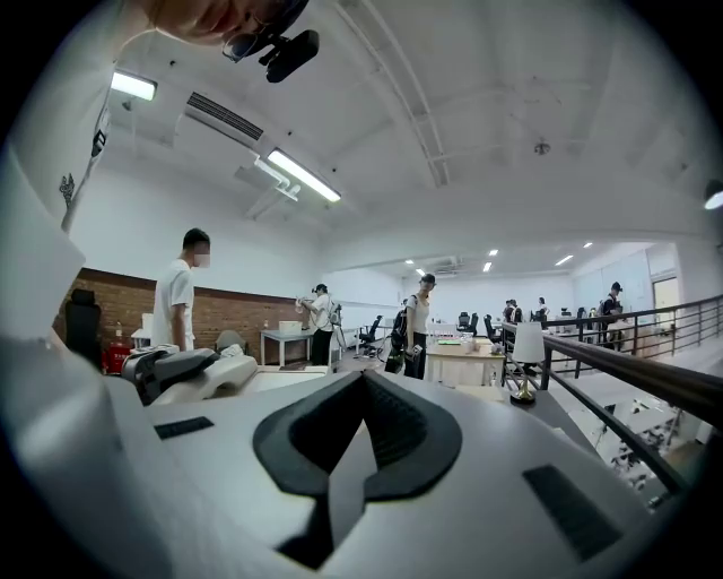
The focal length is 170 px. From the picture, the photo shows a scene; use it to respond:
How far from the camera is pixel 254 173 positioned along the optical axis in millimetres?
2086

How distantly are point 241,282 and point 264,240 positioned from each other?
0.921 meters

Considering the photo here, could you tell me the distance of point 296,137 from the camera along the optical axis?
5.762 feet

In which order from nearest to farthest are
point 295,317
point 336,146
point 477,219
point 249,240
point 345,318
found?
point 336,146
point 477,219
point 249,240
point 295,317
point 345,318

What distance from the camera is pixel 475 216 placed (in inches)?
91.94

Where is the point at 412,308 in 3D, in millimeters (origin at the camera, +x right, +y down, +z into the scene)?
(545, 216, 1788)

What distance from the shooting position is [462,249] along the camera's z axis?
243.3 centimetres

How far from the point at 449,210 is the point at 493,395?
2.796 metres

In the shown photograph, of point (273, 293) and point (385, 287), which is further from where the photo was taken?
point (385, 287)

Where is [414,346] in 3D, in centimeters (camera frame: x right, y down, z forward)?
(53.5, 60.6, 167.3)

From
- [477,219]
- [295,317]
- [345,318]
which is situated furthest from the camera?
[345,318]

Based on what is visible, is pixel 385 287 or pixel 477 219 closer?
pixel 477 219

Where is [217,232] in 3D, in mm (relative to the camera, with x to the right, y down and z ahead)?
(-2407, -927, 2247)

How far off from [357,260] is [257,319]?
7.474ft

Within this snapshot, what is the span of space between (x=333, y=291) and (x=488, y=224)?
12.101 feet

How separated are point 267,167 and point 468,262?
6.130 metres

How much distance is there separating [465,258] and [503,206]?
3447 mm

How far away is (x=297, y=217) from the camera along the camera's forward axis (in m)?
3.447

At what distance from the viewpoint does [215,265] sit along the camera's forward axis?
224.4 centimetres

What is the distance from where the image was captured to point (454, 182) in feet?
8.152

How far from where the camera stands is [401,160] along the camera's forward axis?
2207 millimetres

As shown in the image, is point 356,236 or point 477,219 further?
point 356,236

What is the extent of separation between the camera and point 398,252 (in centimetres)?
301.2
